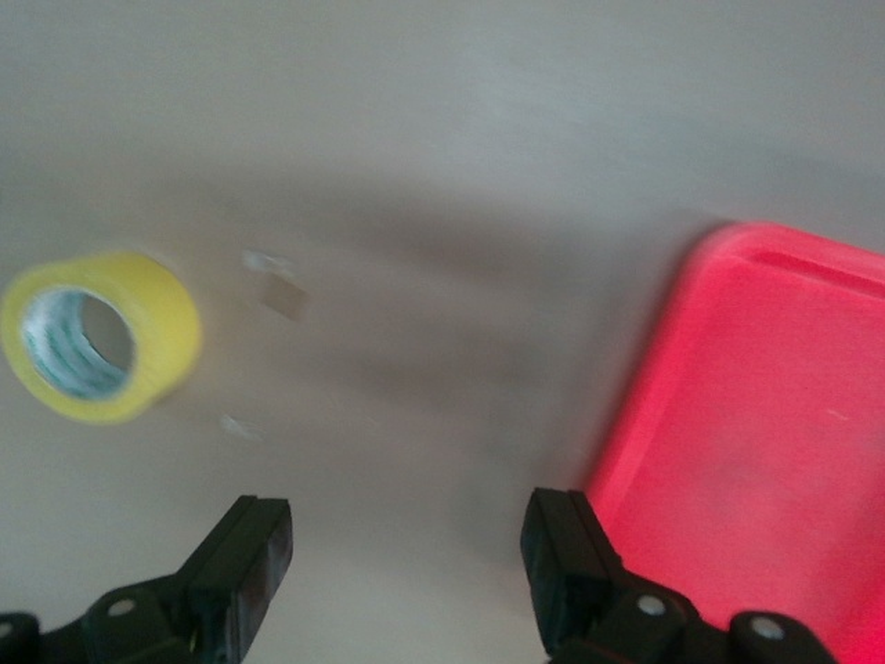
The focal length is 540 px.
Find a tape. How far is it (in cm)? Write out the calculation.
Pixel: (53, 358)
Edges: (87, 257), (117, 422)
Size in the image = √((117 − 87)² + (422 − 257)²) = 168 px
Real size ≈ 11.0 cm
Depth = focal length × real size / size in the image = 540 × 11.0 / 168 = 35.4 cm
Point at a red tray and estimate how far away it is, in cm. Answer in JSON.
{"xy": [736, 490], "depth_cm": 37.4}
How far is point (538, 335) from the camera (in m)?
0.357
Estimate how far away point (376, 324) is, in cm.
36.8
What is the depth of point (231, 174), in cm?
34.7
